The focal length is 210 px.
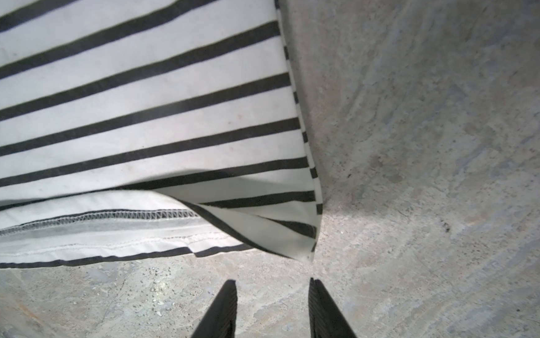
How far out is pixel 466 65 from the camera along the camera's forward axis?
9.1 cm

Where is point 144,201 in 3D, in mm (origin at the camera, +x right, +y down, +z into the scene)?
(-77, 19, 125)

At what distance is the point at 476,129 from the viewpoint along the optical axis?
0.099 m

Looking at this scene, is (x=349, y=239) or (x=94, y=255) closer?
(x=349, y=239)

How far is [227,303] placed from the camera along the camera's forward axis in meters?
0.078

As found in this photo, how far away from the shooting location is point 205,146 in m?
0.113

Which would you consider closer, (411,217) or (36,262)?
(411,217)

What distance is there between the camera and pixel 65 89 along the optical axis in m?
0.110

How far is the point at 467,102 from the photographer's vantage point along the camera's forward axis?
95 mm

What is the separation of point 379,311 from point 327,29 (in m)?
0.163

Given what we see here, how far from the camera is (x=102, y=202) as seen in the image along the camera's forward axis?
0.130 metres

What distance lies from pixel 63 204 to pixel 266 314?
159 millimetres

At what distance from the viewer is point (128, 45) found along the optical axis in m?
0.100

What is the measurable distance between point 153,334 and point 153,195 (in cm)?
13.8

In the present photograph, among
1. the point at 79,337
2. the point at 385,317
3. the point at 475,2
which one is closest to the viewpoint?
the point at 475,2

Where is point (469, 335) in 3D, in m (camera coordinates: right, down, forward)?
(0.134, 0.104, 0.140)

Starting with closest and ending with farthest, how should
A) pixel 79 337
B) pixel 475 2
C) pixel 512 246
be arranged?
pixel 475 2, pixel 512 246, pixel 79 337

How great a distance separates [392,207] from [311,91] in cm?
7.4

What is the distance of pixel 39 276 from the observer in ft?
0.556

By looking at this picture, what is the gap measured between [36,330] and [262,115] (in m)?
0.299

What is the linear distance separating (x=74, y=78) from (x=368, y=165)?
0.520 feet

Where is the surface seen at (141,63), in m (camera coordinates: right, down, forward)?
(-0.063, -0.048, 0.102)

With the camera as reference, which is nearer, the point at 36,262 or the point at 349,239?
the point at 349,239
